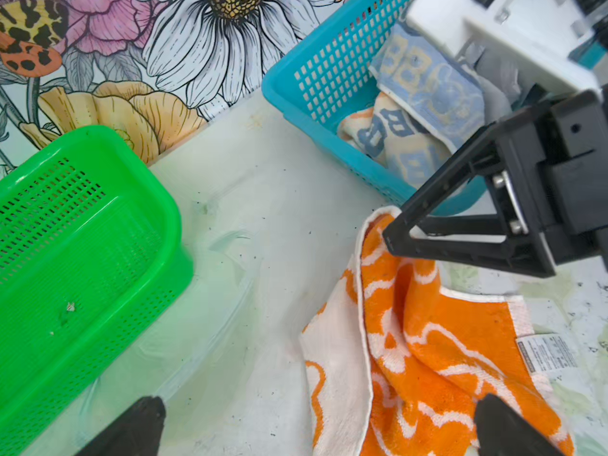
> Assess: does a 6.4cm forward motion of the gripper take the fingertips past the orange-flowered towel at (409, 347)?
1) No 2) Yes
1)
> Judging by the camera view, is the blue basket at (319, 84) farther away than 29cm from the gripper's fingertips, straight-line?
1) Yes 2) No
1)
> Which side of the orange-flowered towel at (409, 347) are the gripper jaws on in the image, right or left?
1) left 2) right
1)
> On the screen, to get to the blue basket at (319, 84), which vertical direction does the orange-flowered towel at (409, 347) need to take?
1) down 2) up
2)
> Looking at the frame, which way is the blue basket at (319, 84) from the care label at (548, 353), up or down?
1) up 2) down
1)
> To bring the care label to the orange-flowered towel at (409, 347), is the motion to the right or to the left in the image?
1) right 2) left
2)
